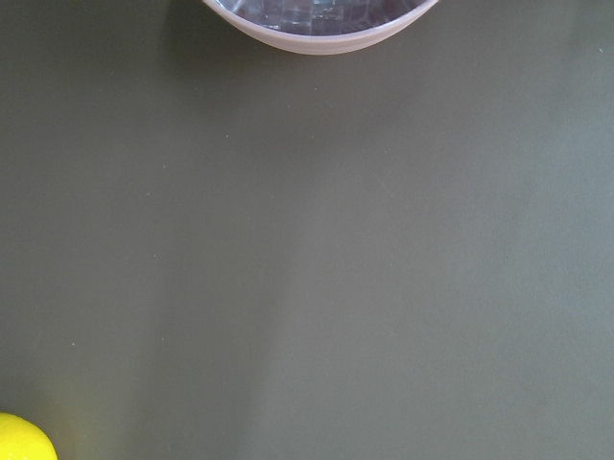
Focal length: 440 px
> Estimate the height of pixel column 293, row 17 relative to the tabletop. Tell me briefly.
It's 45mm up.
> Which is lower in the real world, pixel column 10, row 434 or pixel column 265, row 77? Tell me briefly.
Pixel column 265, row 77 is lower.
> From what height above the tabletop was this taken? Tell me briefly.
It's 338mm up.
